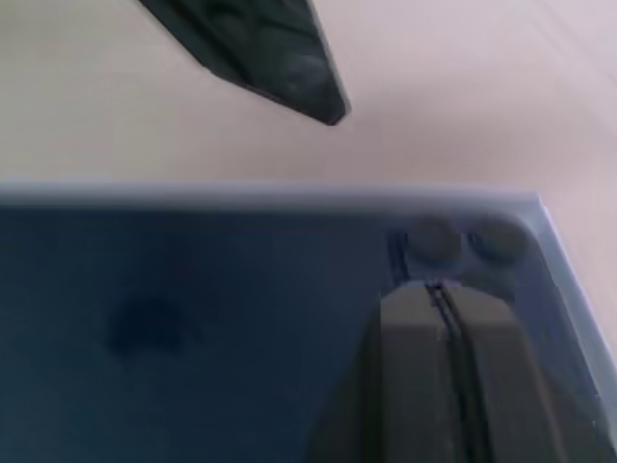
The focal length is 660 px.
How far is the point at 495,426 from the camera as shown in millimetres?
59

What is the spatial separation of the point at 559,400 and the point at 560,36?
10.06 inches

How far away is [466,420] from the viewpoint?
0.203ft

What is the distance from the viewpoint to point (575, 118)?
24.2 cm

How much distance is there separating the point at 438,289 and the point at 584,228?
12.9 cm

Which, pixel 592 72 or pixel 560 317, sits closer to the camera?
pixel 560 317

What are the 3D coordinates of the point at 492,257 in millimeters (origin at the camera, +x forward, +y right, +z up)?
(168, 48, -7)

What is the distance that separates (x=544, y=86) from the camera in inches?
10.02

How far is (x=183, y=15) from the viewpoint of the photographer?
0.128 metres

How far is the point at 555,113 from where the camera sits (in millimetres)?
242

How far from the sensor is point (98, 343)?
0.459ft

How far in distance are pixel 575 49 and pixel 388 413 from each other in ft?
0.845

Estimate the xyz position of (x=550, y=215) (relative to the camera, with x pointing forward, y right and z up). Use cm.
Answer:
(19.8, 7.5, 0.5)

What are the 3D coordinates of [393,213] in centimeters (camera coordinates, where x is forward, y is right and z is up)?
(17.7, 2.3, 0.5)

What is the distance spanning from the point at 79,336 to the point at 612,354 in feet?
0.414

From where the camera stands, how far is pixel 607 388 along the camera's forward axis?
0.153 m

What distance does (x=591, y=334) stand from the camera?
16.4 cm

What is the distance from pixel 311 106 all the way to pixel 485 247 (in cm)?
6.5

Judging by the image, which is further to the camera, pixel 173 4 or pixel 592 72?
pixel 592 72
